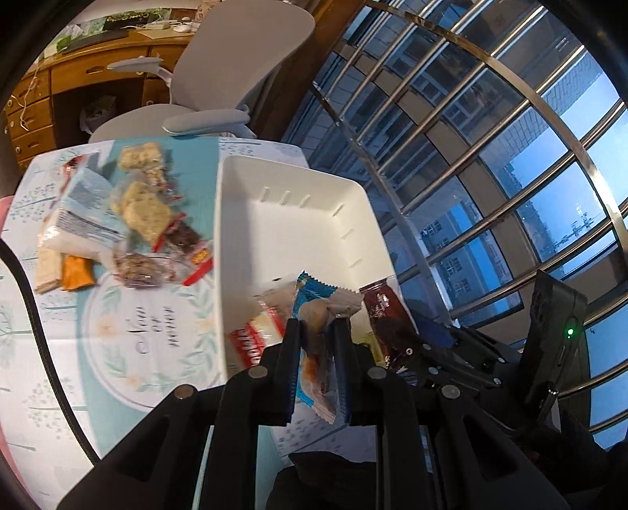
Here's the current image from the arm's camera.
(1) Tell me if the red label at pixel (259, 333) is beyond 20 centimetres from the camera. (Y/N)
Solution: Y
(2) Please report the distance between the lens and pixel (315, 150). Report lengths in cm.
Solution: 82.6
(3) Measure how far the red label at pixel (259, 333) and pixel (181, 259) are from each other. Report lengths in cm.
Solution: 14.2
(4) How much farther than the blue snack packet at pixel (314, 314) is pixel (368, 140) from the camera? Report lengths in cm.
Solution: 43.2
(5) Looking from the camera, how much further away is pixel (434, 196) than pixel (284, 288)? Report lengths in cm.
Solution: 12.9
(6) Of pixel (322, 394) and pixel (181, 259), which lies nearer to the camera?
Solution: pixel (322, 394)
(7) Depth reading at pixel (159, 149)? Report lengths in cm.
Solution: 32.1
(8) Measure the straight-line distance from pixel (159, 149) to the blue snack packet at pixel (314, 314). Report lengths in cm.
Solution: 40.3
